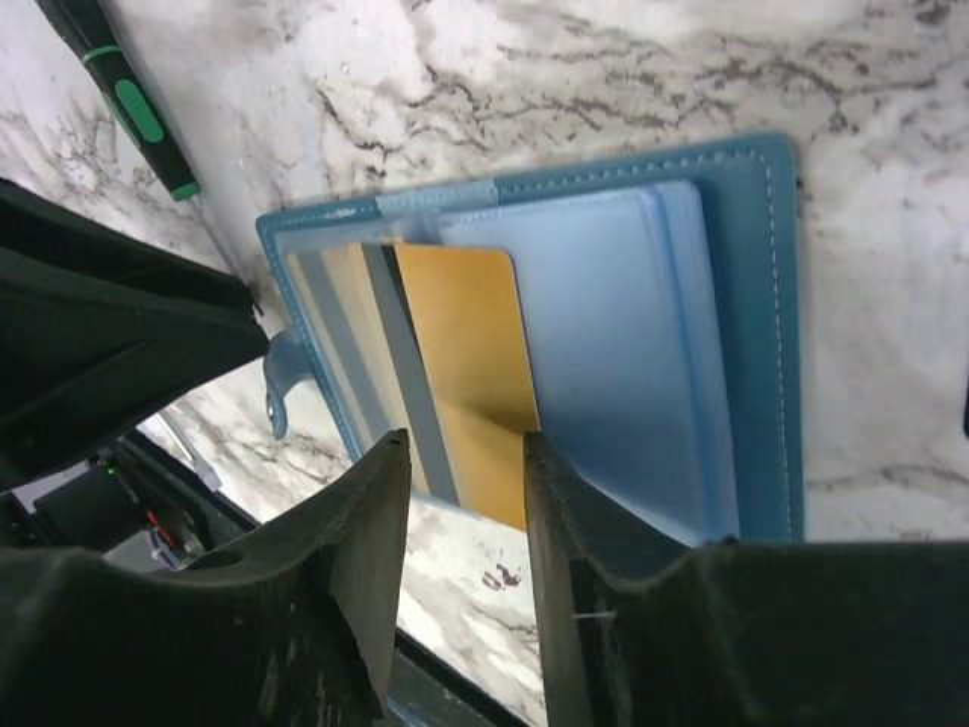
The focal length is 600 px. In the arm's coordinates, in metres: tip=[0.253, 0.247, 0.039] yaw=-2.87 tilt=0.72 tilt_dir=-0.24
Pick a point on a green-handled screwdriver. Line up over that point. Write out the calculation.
Green-handled screwdriver: at (102, 53)
Spot straight below the gripper: (495, 422)
Gap right in the picture ≈ -0.157 m
Gap up in the picture ≈ 0.085 m
Picture right, in the arm's axes = (cos(yaw), sin(yaw)) = (cos(-2.87), sin(-2.87)) = (-0.963, -0.268)
Picture up, in the arm's axes = (-sin(yaw), cos(yaw)) = (0.268, -0.963)
Move = gap right · picture right + gap up · picture up = -0.157 · (-0.963, -0.268) + 0.085 · (0.268, -0.963) = (0.174, -0.040) m
New position = tip + move = (0.253, 0.247) + (0.174, -0.040) = (0.427, 0.207) m
Length of the move = √(0.174² + (-0.040)²) = 0.179 m
Lined up before moving (within 0.02 m)? 0.179 ≥ 0.02, so no
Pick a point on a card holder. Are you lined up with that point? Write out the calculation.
Card holder: at (742, 174)
Spot straight below the gripper: (495, 422)
Gap right in the picture ≈ 0.048 m
Gap up in the picture ≈ 0.069 m
Picture right, in the arm's axes = (cos(yaw), sin(yaw)) = (cos(-2.87), sin(-2.87)) = (-0.963, -0.268)
Picture up, in the arm's axes = (-sin(yaw), cos(yaw)) = (0.268, -0.963)
Move = gap right · picture right + gap up · picture up = 0.048 · (-0.963, -0.268) + 0.069 · (0.268, -0.963) = (-0.028, -0.079) m
New position = tip + move = (0.253, 0.247) + (-0.028, -0.079) = (0.225, 0.168) m
Length of the move = √((-0.028)² + (-0.079)²) = 0.084 m
Lined up (within 0.02 m)? 0.084 ≥ 0.02, so no
